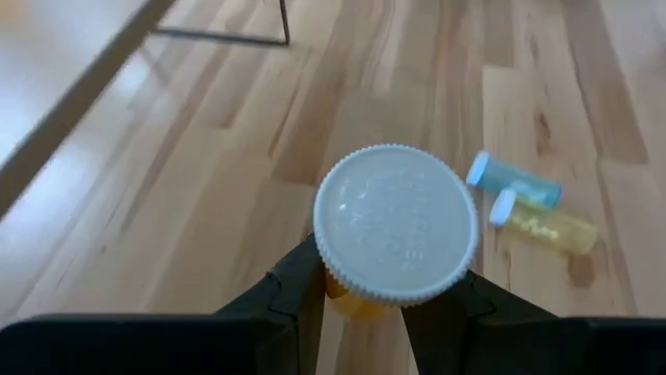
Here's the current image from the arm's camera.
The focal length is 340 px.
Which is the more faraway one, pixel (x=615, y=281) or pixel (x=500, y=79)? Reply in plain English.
That would be pixel (x=500, y=79).
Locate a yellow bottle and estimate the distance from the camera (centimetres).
(x=546, y=225), 24 cm
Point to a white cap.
(x=395, y=225)
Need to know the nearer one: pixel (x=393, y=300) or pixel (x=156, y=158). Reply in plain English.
The closer one is pixel (x=393, y=300).
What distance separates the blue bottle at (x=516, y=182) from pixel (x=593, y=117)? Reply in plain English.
The distance is about 12 cm.
